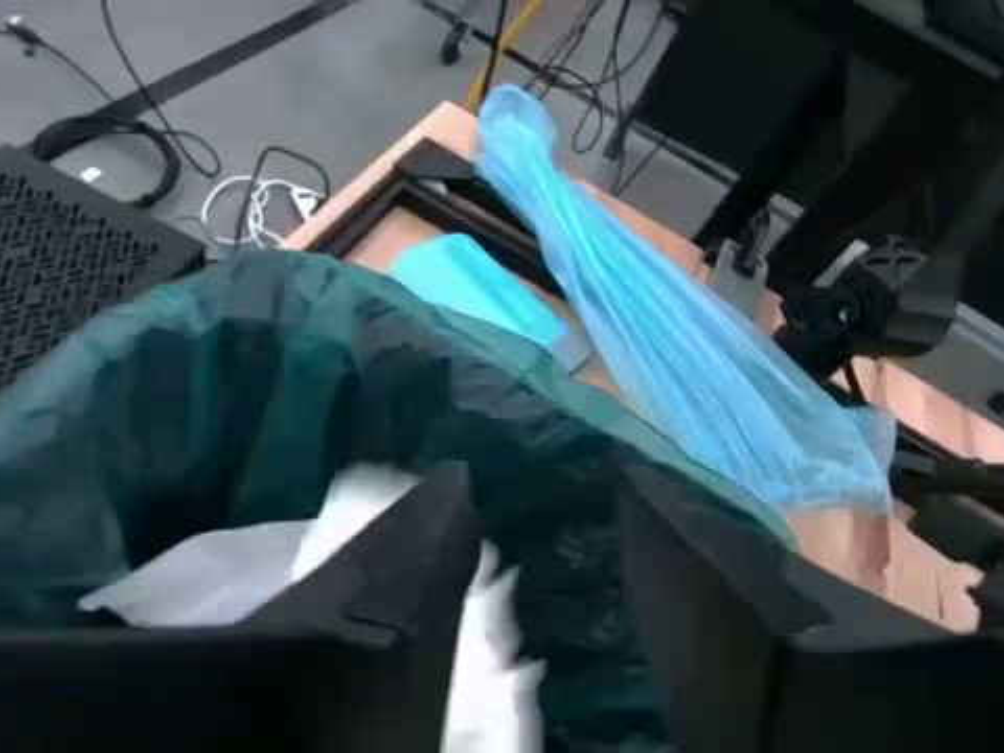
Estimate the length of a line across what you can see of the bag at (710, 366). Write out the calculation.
Physical span ≈ 41.0 cm
Edges: (480, 159), (867, 507)
Span in the image = √((867 − 480)² + (507 − 159)²) = 520 px
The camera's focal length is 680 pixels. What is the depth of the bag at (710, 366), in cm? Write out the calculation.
Distance = focal length × physical span ÷ span in the image = 680 × 41.0 ÷ 520 = 53.6 cm
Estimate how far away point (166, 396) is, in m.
0.179
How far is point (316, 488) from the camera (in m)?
0.222
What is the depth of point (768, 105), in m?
2.027
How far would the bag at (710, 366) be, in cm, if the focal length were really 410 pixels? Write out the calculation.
Distance = focal length × physical span ÷ span in the image = 410 × 41.0 ÷ 520 = 32.3 cm
